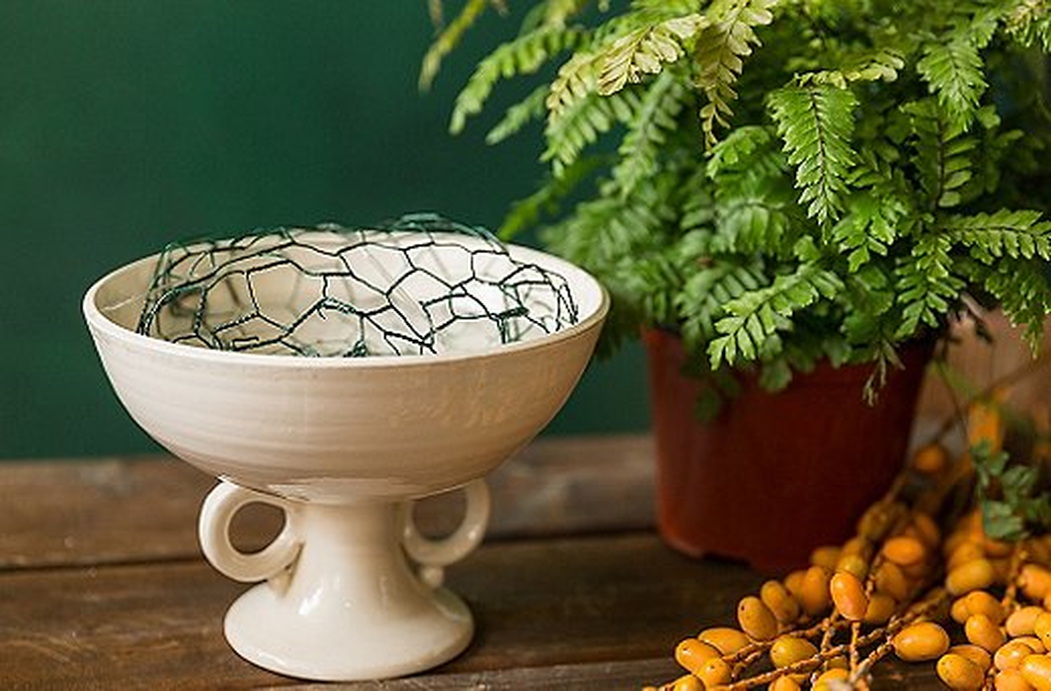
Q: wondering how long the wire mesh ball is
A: 19.4cm
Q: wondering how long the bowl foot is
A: 10.8cm
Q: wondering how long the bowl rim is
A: 20.8cm
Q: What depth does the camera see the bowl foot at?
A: 94.6cm
